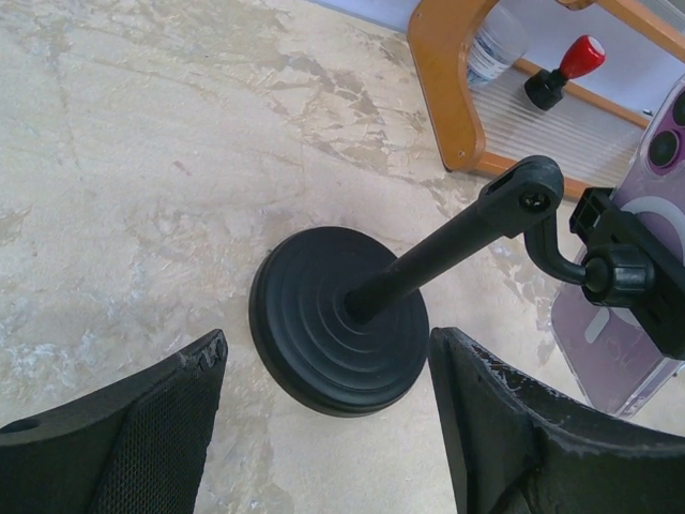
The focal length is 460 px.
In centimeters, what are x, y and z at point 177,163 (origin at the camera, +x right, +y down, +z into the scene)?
(-9.4, -5.3, 26.5)

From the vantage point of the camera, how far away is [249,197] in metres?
0.280

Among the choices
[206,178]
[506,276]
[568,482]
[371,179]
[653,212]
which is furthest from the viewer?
[506,276]

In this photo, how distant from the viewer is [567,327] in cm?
24.1

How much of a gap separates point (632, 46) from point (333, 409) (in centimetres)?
59.6

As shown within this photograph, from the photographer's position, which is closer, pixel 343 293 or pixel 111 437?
pixel 111 437

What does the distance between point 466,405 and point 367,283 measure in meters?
0.124

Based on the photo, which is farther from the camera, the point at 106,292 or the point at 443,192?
the point at 443,192

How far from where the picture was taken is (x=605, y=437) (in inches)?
2.51

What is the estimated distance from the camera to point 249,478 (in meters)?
0.211

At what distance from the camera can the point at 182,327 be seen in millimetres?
227

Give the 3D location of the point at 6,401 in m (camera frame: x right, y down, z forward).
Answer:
(-0.130, 0.056, 0.182)

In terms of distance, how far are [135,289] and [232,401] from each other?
2.79 inches

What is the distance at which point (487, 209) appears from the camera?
0.550 feet

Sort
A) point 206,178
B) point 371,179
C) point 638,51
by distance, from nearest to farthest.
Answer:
point 206,178 → point 371,179 → point 638,51

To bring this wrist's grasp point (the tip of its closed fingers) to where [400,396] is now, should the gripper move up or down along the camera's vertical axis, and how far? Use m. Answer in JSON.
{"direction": "down", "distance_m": 0.052}

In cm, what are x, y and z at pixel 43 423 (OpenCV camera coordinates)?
(-5.0, 2.8, 7.8)

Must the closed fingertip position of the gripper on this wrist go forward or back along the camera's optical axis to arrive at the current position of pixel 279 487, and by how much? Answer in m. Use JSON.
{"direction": "forward", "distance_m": 0.067}

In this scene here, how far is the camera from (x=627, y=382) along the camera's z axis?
0.648 ft

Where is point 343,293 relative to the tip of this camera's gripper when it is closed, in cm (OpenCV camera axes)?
(0.2, -0.6, 11.0)

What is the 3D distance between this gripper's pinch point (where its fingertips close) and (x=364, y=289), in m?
0.095

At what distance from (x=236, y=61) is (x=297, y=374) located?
0.222 meters

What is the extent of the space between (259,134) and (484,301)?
20.1cm

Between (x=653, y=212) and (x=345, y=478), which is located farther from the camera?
(x=345, y=478)

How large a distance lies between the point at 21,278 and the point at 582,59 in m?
0.500

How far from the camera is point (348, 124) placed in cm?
35.4

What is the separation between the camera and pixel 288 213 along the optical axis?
0.946ft
